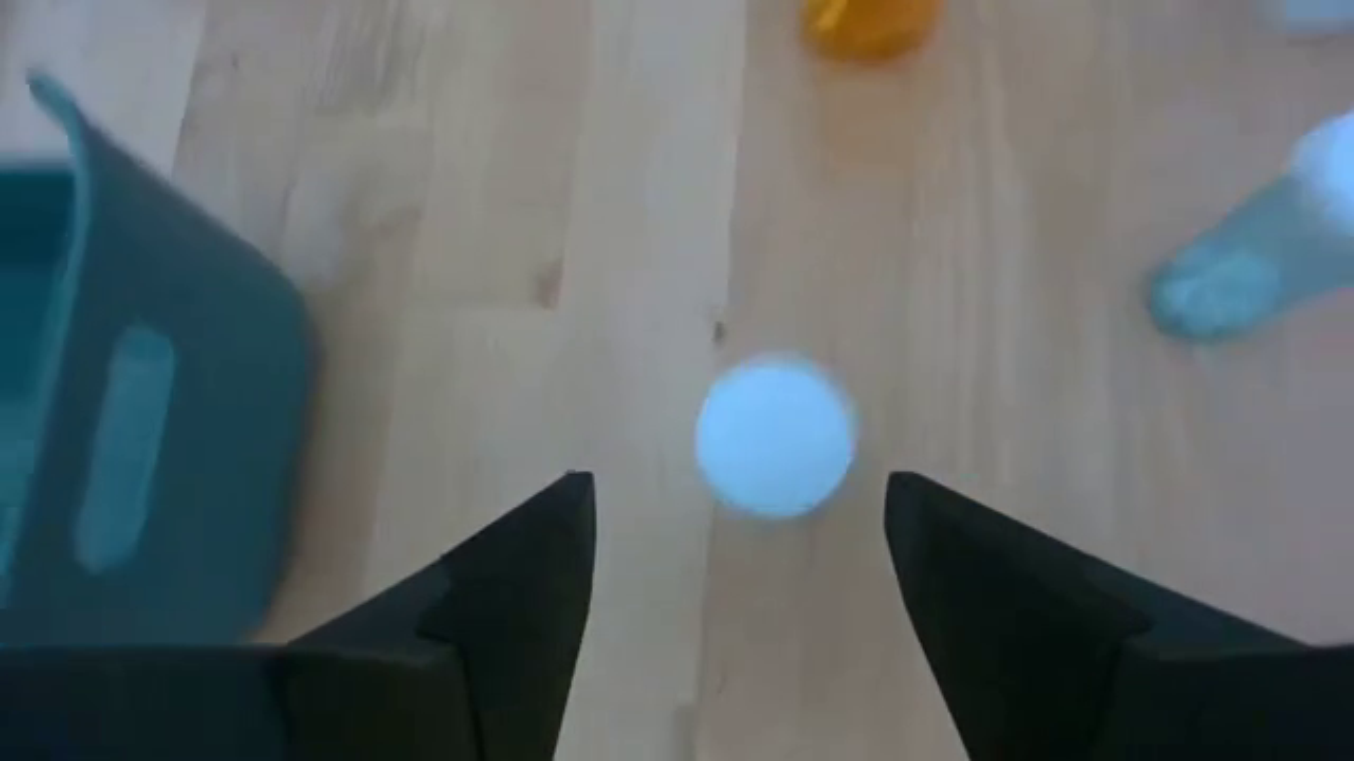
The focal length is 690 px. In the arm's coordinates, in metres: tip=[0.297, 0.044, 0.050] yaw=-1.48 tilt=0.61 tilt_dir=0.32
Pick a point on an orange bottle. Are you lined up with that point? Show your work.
Orange bottle: pixel (862, 30)
Going straight down, the gripper lands at: (747, 507)
Error right in the picture ~ 0.031 m
Error up in the picture ~ 0.126 m
Picture right, in the arm's axes = (cos(yaw), sin(yaw)) = (cos(-1.48), sin(-1.48)) = (0.091, -0.996)
Picture up, in the arm's axes = (-sin(yaw), cos(yaw)) = (0.996, 0.091)
Move = error right * picture right + error up * picture up = 0.031 * (0.091, -0.996) + 0.126 * (0.996, 0.091) = (0.128, -0.019) m
Goal = tip + move = (0.297, 0.044) + (0.128, -0.019) = (0.425, 0.025) m
Distance to move = sqrt(0.128**2 + (-0.019)**2) = 0.129 m
Lined up (within 0.02 m)? 0.129 >= 0.02, so no
